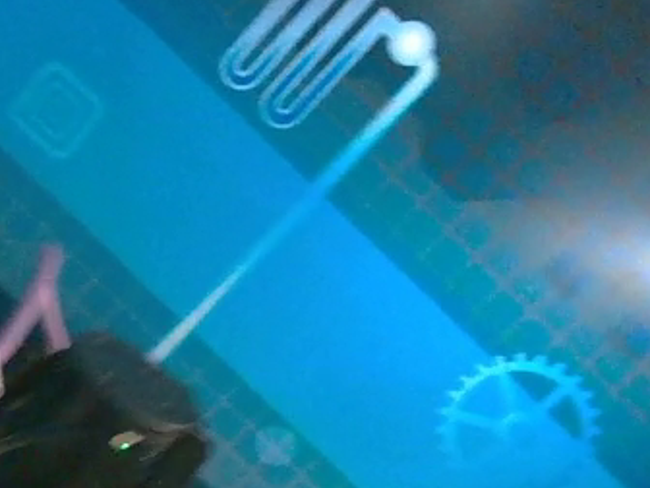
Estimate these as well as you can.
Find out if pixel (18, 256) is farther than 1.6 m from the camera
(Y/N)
N

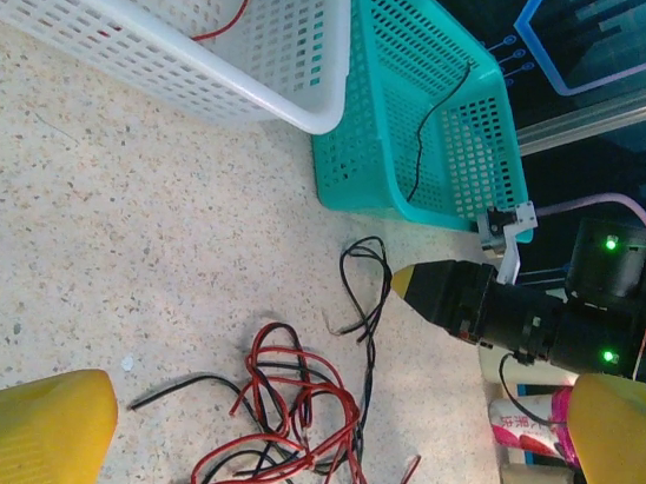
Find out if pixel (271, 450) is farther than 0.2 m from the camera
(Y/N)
Y

